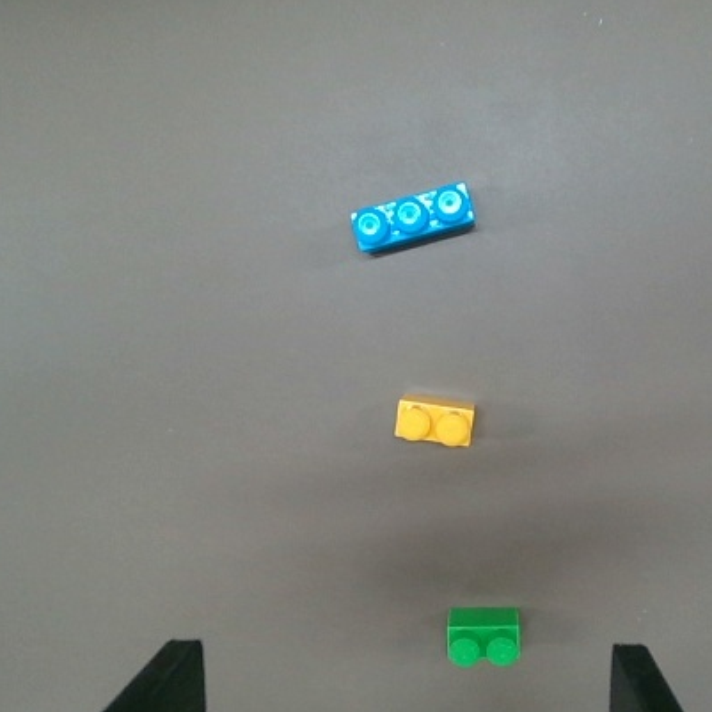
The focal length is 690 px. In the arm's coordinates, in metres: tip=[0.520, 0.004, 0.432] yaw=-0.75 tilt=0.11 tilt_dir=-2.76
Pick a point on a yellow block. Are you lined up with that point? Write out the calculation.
Yellow block: at (427, 418)
Spot straight below the gripper: (466, 375)
Gap right in the image ≈ -0.031 m
Gap up in the image ≈ -0.028 m
Image right, in the arm's axes = (cos(yaw), sin(yaw)) = (cos(-0.75), sin(-0.75)) = (0.732, -0.682)
Image up, in the arm's axes = (-sin(yaw), cos(yaw)) = (0.682, 0.732)
Move = gap right * image right + gap up * image up = -0.031 * (0.732, -0.682) + (-0.028) * (0.682, 0.732) = (-0.042, 0.001) m
New position = tip + move = (0.520, 0.004) + (-0.042, 0.001) = (0.478, 0.005) m
Length of the move = sqrt((-0.042)^2 + 0.001^2) = 0.042 m
Lined up (within 0.02 m)? 0.042 >= 0.02, so no
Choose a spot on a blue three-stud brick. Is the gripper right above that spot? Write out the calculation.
Blue three-stud brick: at (432, 213)
Spot straight below the gripper: (466, 375)
Gap right in the image ≈ -0.024 m
Gap up in the image ≈ 0.134 m
Image right, in the arm's axes = (cos(yaw), sin(yaw)) = (cos(-0.75), sin(-0.75)) = (0.732, -0.682)
Image up, in the arm's axes = (-sin(yaw), cos(yaw)) = (0.682, 0.732)
Move = gap right * image right + gap up * image up = -0.024 * (0.732, -0.682) + 0.134 * (0.682, 0.732) = (0.074, 0.114) m
New position = tip + move = (0.520, 0.004) + (0.074, 0.114) = (0.594, 0.118) m
Length of the move = sqrt(0.074^2 + 0.114^2) = 0.136 m
Lined up (within 0.02 m)? 0.136 >= 0.02, so no
